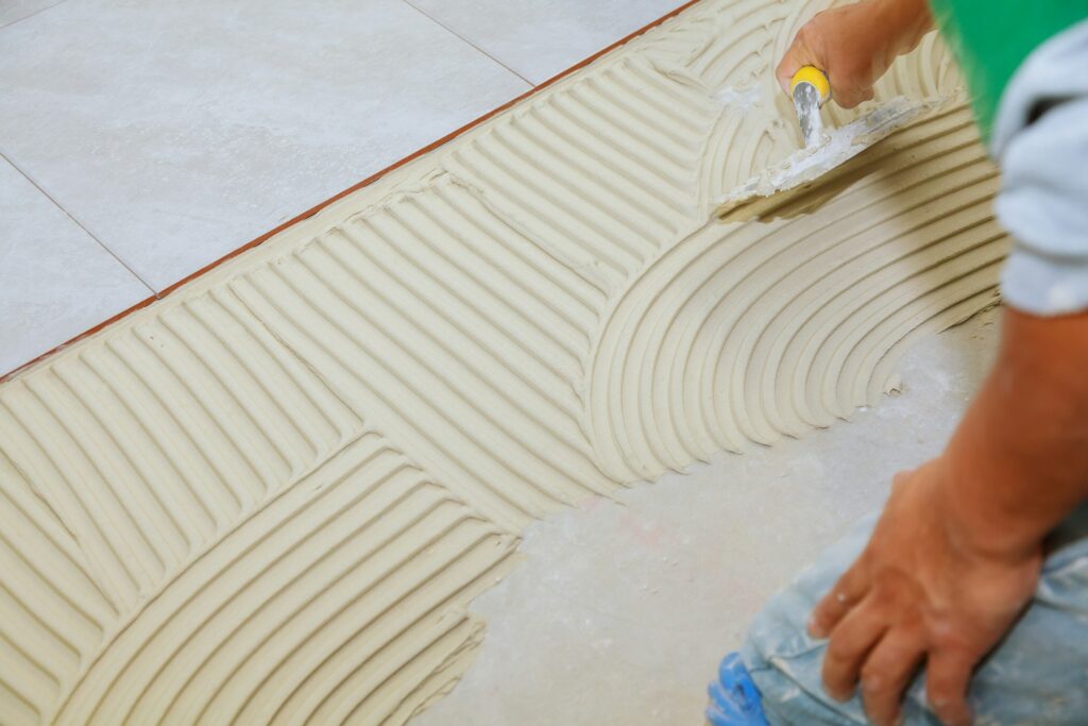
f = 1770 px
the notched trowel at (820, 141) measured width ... 0.10 m
